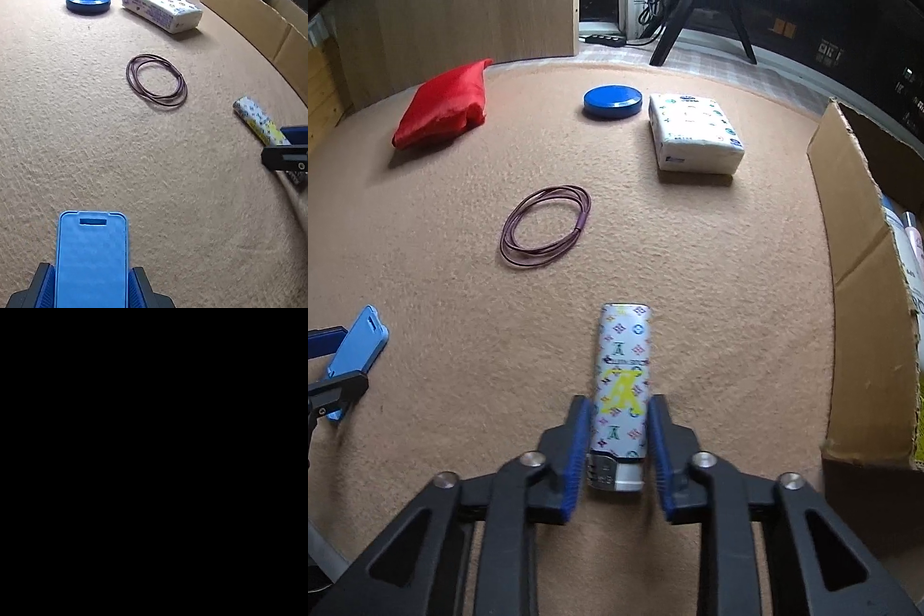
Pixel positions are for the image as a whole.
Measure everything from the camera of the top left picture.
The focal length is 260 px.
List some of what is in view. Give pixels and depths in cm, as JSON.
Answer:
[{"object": "blue phone stand", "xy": [92, 279], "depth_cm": 10.0}, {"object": "lighter", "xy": [257, 120], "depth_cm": 19.5}]

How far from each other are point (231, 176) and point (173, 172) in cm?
4.2

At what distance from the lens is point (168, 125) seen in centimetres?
17.3

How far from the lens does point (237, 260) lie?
0.447ft

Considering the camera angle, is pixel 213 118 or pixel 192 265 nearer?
pixel 192 265

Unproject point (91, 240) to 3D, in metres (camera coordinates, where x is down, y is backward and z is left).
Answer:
(0.040, -0.111, 0.028)

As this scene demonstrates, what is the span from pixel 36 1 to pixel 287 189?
1.008ft

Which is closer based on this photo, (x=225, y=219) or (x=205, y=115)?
(x=225, y=219)

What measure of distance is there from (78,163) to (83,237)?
0.150 feet

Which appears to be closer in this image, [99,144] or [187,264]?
[187,264]

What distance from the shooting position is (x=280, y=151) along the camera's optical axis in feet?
0.563

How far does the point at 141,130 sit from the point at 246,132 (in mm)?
86

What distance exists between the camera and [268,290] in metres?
0.132

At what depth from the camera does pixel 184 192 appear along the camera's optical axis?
0.489 ft

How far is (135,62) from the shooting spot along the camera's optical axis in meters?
0.202

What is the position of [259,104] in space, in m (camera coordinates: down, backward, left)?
(-0.049, -0.222, -0.099)

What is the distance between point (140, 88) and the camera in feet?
0.608

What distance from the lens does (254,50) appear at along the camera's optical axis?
0.936ft
